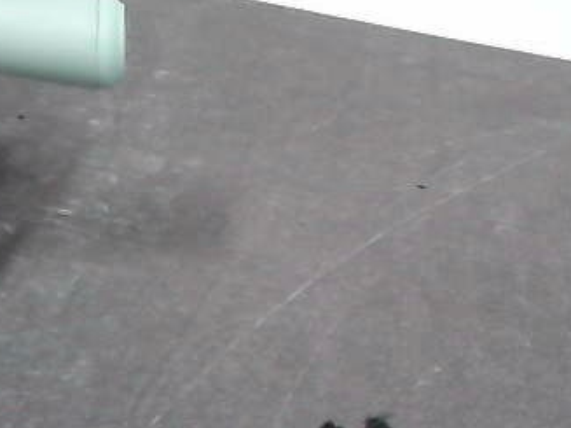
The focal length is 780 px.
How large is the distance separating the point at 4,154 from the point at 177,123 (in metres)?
0.102

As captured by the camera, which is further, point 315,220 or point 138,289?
point 315,220

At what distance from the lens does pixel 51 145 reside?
43.0 cm

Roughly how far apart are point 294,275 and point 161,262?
6.0cm

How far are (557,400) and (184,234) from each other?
18.4 centimetres

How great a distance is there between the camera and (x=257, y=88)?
54.3cm

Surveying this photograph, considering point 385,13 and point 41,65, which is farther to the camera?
point 385,13

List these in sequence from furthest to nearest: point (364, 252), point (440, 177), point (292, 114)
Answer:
point (292, 114)
point (440, 177)
point (364, 252)

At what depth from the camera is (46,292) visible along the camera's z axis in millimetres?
327

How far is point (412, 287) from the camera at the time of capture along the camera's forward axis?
36.8cm

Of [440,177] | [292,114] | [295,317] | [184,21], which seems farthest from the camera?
[184,21]

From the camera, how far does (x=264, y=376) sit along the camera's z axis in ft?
0.993

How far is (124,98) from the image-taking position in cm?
49.4

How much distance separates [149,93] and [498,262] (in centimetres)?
24.4

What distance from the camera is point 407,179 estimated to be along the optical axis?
46.2 cm

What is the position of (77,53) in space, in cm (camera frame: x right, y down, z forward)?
(-6.6, -5.1, 26.2)

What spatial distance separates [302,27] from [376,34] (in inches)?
2.55

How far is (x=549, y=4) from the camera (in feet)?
2.212

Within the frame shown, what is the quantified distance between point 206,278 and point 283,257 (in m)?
0.041

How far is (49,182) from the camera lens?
15.71 inches

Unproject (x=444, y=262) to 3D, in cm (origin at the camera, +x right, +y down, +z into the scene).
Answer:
(8.0, 2.5, 39.0)

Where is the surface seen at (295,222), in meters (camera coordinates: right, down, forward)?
(0.005, 0.004, 0.403)
